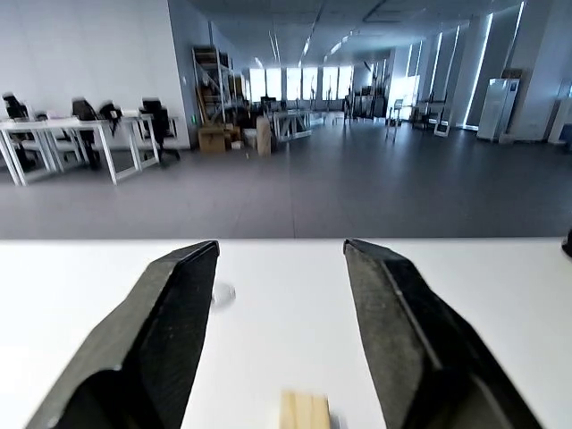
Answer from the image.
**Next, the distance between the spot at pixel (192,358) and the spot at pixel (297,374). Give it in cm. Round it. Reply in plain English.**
A string stretched from the spot at pixel (192,358) to the spot at pixel (297,374) would measure 19cm.

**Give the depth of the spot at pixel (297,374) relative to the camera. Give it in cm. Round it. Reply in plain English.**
The spot at pixel (297,374) lies at roughly 24cm from the camera.

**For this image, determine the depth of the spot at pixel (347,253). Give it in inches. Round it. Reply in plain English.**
The range from the camera to the spot at pixel (347,253) is 4in.

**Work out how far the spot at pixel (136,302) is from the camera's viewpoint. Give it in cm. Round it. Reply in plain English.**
The depth of the spot at pixel (136,302) is 6cm.

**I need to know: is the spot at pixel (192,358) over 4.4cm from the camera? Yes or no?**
Yes

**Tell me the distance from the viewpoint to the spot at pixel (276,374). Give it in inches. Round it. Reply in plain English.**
From the lens, the spot at pixel (276,374) is about 9in away.

